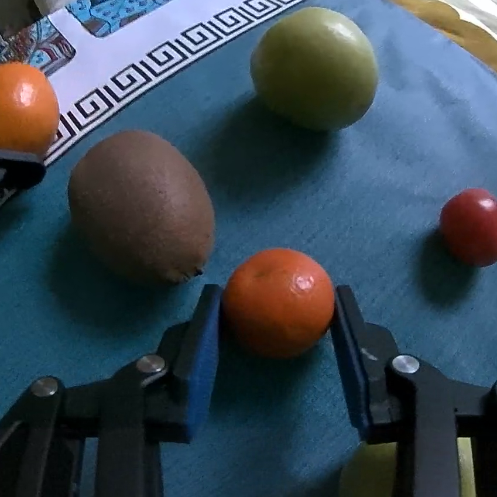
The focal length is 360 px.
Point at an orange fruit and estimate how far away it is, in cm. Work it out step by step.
Pixel: (278, 297)
Edges: (239, 342), (318, 263)
Span in the image = sqrt((318 - 239)^2 + (342 - 263)^2) = 112 px
Actual span ≈ 3.4 cm
Depth = focal length * actual span / span in the image = 360 * 3.4 / 112 = 10.9 cm
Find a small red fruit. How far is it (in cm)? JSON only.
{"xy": [473, 218], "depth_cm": 12.7}
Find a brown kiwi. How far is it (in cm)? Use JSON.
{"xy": [138, 199], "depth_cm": 11.2}
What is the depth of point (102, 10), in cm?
20.4
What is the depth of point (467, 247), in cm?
13.0
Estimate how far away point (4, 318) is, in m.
0.120
